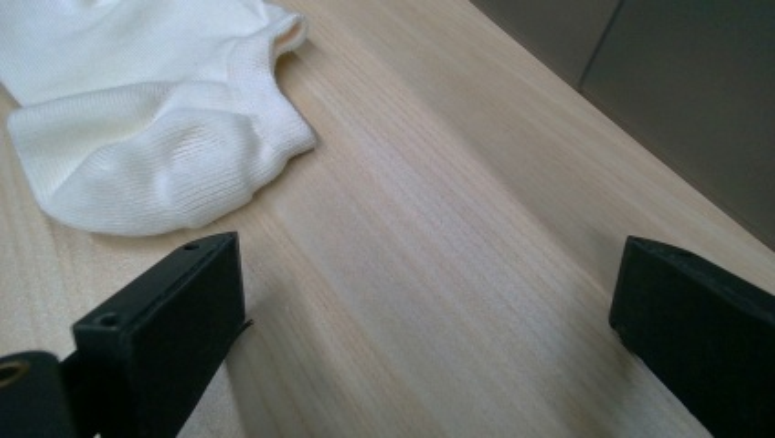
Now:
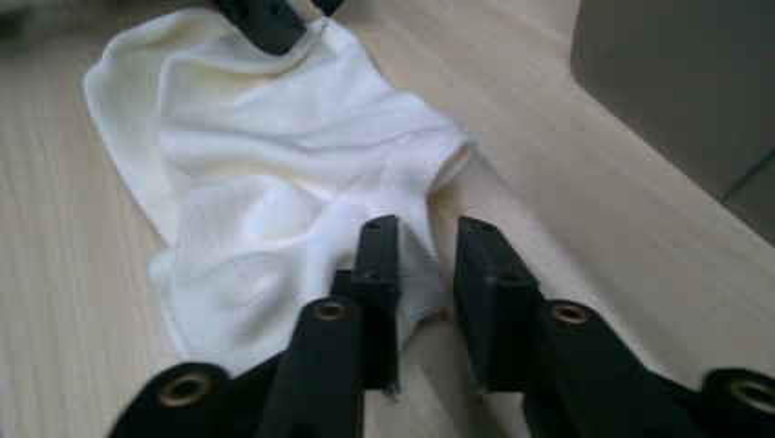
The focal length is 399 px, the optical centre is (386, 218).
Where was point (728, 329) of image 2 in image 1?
[579, 180]
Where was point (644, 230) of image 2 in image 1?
[517, 110]
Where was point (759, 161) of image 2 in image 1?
[599, 39]
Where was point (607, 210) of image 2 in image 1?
[488, 95]
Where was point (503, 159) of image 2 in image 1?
[400, 55]
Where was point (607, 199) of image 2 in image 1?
[489, 87]
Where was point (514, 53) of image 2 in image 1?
out of view
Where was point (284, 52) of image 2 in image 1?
out of view
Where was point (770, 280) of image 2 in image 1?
[610, 144]
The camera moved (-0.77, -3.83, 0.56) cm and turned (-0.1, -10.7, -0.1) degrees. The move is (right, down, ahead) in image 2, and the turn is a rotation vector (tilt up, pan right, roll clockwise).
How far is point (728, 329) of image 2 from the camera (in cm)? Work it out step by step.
In image 1: (579, 180)
Lens distortion: small
Corrected for the turn = (579, 180) rotated by (0.1, 10.7, 0.1) degrees = (682, 175)
Shift in y = 175 - 329 = -154 px
Pixels from centre = 175 - 218 = -43 px
Depth = (focal length · move down - pixels from centre · move ahead) / shift = (399 · (-3.83) - (-43) · 0.56) / (-154) = (-1528.17 - (-24.08)) / (-154) = -1504.09 / (-154) = 9.8 cm
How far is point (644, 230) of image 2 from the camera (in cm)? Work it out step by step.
In image 1: (517, 110)
Lens distortion: small
Corrected for the turn = (517, 110) rotated by (0.1, 10.7, 0.1) degrees = (606, 100)
Shift in y = 100 - 230 = -130 px
Pixels from centre = 100 - 218 = -118 px
Depth = (focal length · move down - pixels from centre · move ahead) / shift = (399 · (-3.83) - (-118) · 0.56) / (-130) = (-1528.17 - (-66.08)) / (-130) = -1462.09 / (-130) = 11.2 cm
